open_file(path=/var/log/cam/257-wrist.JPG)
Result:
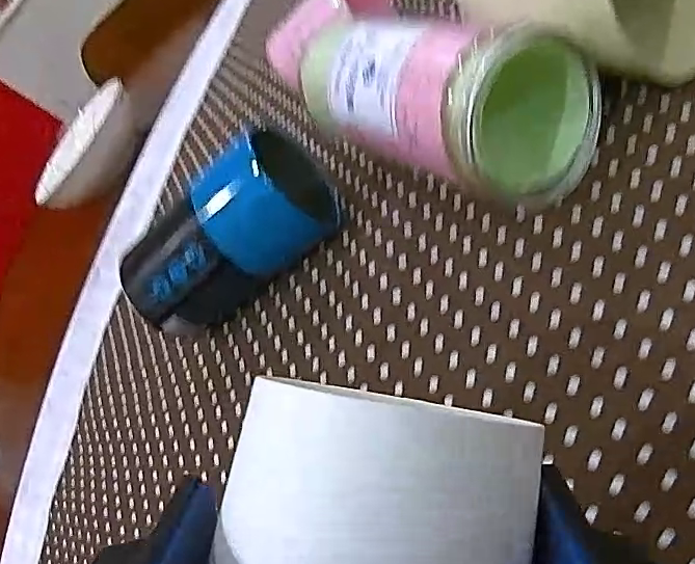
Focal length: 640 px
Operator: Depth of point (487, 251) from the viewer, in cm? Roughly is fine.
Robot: 25
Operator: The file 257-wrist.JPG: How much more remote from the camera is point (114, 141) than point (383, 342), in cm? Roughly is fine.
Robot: 39
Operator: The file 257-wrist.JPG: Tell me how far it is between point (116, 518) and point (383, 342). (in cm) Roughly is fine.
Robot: 20
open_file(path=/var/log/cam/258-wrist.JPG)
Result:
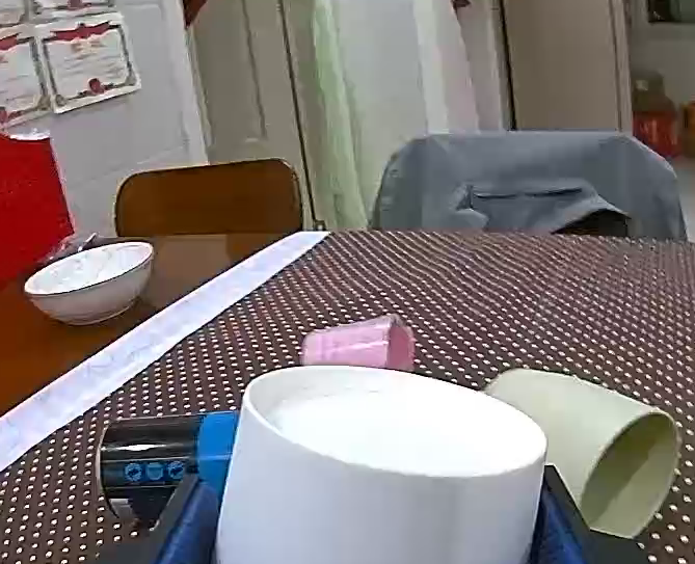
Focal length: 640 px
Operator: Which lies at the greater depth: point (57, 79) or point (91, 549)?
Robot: point (57, 79)
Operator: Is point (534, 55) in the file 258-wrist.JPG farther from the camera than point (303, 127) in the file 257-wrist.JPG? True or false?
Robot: True
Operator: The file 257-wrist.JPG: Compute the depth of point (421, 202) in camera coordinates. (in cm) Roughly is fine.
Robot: 29
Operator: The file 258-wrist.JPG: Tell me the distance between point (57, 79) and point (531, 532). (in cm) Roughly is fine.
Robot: 144
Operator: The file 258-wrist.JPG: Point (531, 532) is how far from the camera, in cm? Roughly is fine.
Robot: 10
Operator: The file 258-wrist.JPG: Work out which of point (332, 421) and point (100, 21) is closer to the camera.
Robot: point (332, 421)
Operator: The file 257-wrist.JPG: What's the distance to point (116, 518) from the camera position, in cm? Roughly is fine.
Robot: 34
